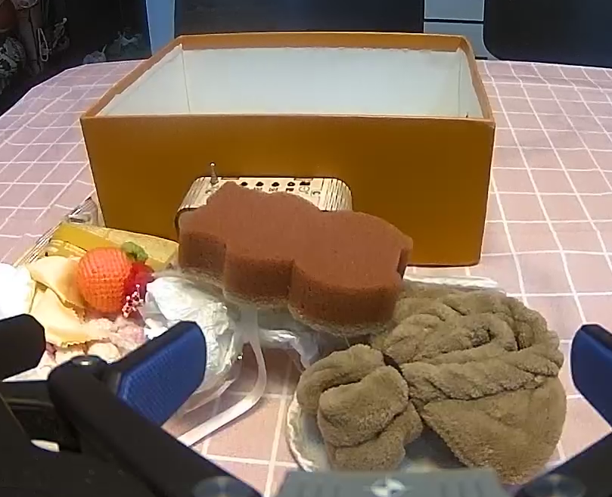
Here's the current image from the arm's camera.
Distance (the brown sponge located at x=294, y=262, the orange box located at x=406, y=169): 124 mm
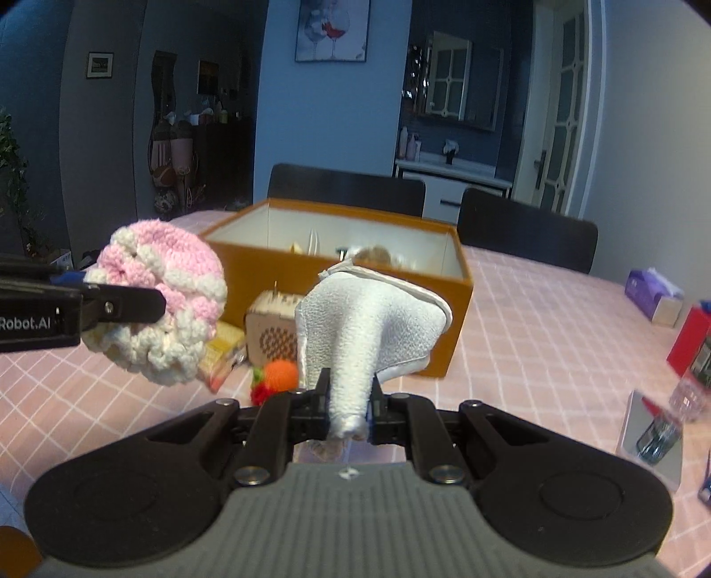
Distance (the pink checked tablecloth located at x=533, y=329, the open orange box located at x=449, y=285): 256 mm
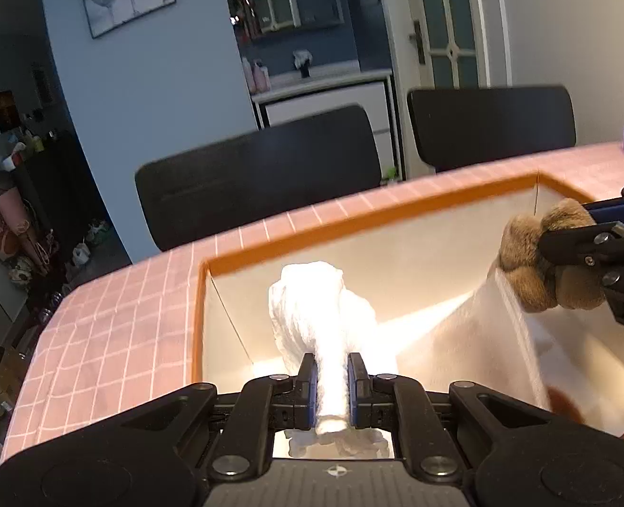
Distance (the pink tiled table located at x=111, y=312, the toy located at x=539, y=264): 473 mm
